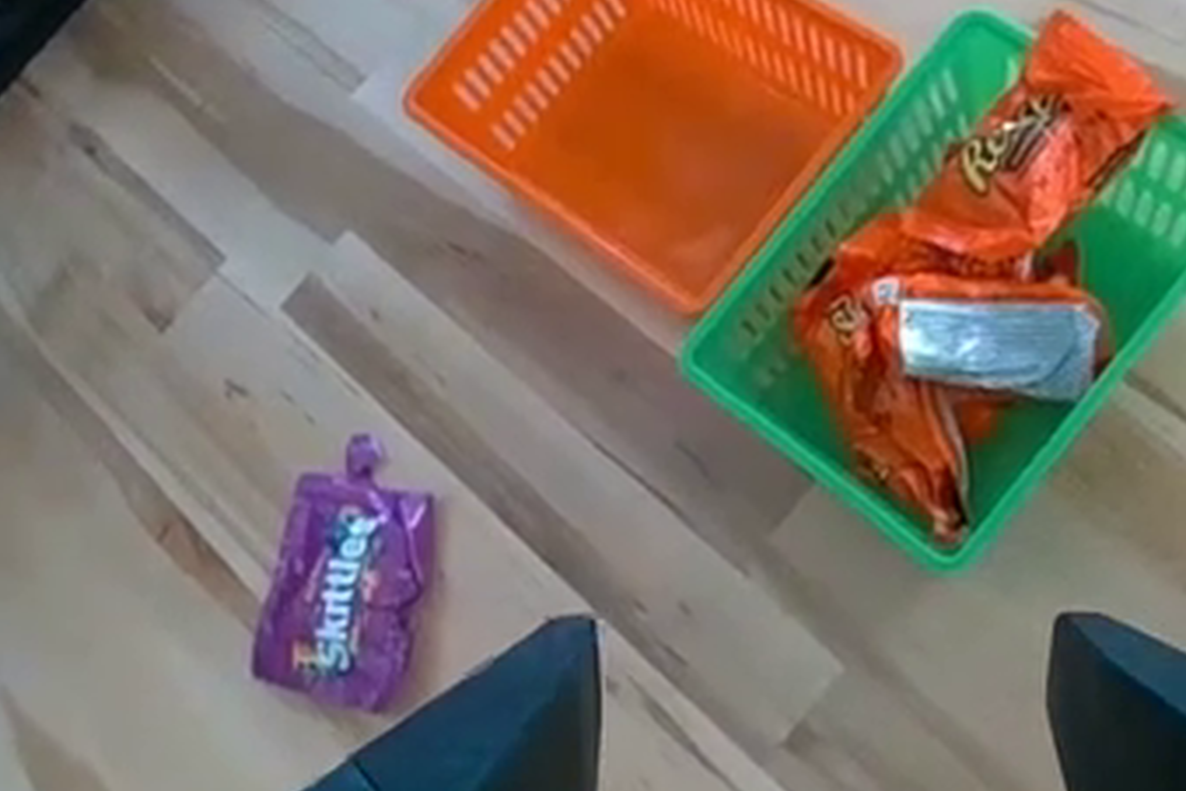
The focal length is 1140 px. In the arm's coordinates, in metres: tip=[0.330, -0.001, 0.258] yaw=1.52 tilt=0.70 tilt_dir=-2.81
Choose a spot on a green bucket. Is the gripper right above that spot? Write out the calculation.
Green bucket: pixel (1163, 222)
Where the gripper would land: (1030, 760)
Gap right in the image ~ 0.053 m
Gap up in the image ~ 0.171 m
Image right, in the arm's axes = (cos(yaw), sin(yaw)) = (cos(1.52), sin(1.52)) = (0.051, 0.999)
Image up, in the arm's axes = (-sin(yaw), cos(yaw)) = (-0.999, 0.051)
Move = gap right * image right + gap up * image up = 0.053 * (0.051, 0.999) + 0.171 * (-0.999, 0.051) = (-0.168, 0.062) m
Goal = tip + move = (0.330, -0.001) + (-0.168, 0.062) = (0.162, 0.061) m
Distance to move = sqrt((-0.168)**2 + 0.062**2) = 0.179 m
Lined up (within 0.02 m)? 0.179 >= 0.02, so no
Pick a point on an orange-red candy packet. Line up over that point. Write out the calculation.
Orange-red candy packet: pixel (1079, 110)
Where the gripper would land: (1030, 760)
Gap right in the image ~ 0.030 m
Gap up in the image ~ 0.187 m
Image right, in the arm's axes = (cos(yaw), sin(yaw)) = (cos(1.52), sin(1.52)) = (0.051, 0.999)
Image up, in the arm's axes = (-sin(yaw), cos(yaw)) = (-0.999, 0.051)
Move = gap right * image right + gap up * image up = 0.030 * (0.051, 0.999) + 0.187 * (-0.999, 0.051) = (-0.185, 0.040) m
Goal = tip + move = (0.330, -0.001) + (-0.185, 0.040) = (0.145, 0.039) m
Distance to move = sqrt((-0.185)**2 + 0.040**2) = 0.189 m
Lined up to begin with (within 0.02 m)? 0.189 >= 0.02, so no
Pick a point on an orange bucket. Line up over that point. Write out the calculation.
Orange bucket: pixel (652, 82)
Where the gripper would land: (1030, 760)
Gap right in the image ~ -0.131 m
Gap up in the image ~ 0.263 m
Image right, in the arm's axes = (cos(yaw), sin(yaw)) = (cos(1.52), sin(1.52)) = (0.051, 0.999)
Image up, in the arm's axes = (-sin(yaw), cos(yaw)) = (-0.999, 0.051)
Move = gap right * image right + gap up * image up = -0.131 * (0.051, 0.999) + 0.263 * (-0.999, 0.051) = (-0.269, -0.117) m
Goal = tip + move = (0.330, -0.001) + (-0.269, -0.117) = (0.061, -0.118) m
Distance to move = sqrt((-0.269)**2 + (-0.117)**2) = 0.293 m
Lined up to begin with (within 0.02 m)? 0.293 >= 0.02, so no
